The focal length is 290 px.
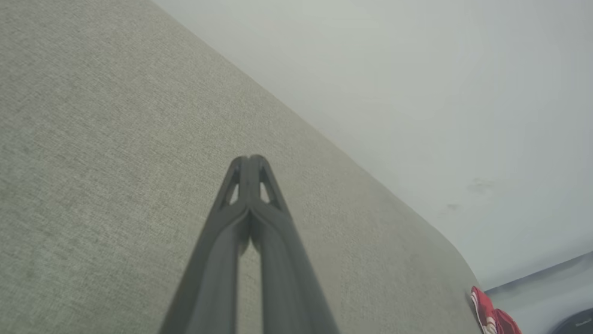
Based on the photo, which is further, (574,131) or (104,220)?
(574,131)

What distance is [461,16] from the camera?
58.2cm

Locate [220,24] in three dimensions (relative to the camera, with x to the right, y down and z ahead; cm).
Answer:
(-15.8, -29.9, 58.1)

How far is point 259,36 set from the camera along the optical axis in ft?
1.957

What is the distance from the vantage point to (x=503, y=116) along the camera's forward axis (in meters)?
0.726

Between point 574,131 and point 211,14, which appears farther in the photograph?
point 574,131

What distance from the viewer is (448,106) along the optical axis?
27.92 inches

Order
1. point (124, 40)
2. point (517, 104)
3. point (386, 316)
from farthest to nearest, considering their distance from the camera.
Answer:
point (517, 104), point (386, 316), point (124, 40)

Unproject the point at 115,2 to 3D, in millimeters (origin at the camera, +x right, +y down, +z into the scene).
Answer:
(-206, -188, 296)

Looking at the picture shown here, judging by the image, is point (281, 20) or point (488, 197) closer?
point (281, 20)

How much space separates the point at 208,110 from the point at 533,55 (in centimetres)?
70.1

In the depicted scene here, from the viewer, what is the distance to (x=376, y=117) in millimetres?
726

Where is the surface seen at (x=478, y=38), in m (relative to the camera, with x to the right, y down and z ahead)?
(0.370, -0.263, 0.609)

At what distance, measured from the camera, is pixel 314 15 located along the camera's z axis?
0.573 meters

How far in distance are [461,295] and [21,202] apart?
22.70 inches

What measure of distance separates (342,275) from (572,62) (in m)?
0.721

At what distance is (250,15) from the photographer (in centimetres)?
56.9

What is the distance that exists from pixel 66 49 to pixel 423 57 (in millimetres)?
637

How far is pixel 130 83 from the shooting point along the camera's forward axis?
0.240 m

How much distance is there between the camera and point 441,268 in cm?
50.7

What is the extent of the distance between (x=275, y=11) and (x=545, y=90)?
627 mm

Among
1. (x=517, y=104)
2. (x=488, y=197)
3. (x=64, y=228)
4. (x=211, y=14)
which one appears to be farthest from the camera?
(x=488, y=197)

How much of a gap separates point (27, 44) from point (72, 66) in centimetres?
3.4
